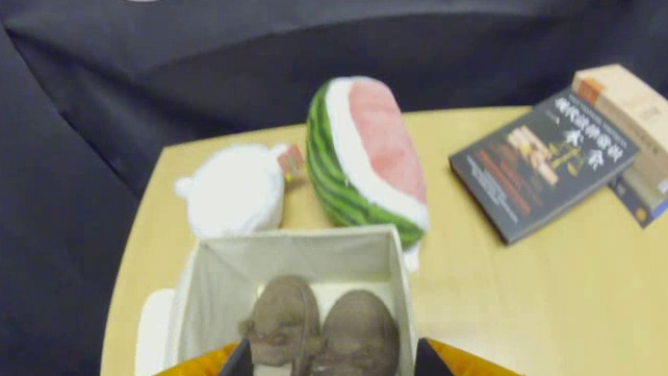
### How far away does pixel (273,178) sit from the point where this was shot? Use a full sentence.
Pixel (273,178) sits 449 millimetres from the camera.

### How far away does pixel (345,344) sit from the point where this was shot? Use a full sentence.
Pixel (345,344) sits 305 millimetres from the camera.

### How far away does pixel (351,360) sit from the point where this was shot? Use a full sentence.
Pixel (351,360) sits 288 millimetres from the camera.

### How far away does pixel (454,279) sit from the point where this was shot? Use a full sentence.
Pixel (454,279) sits 396 millimetres from the camera.

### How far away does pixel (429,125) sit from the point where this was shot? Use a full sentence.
Pixel (429,125) sits 606 millimetres from the camera.

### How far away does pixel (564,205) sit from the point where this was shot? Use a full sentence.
Pixel (564,205) sits 369 millimetres from the camera.

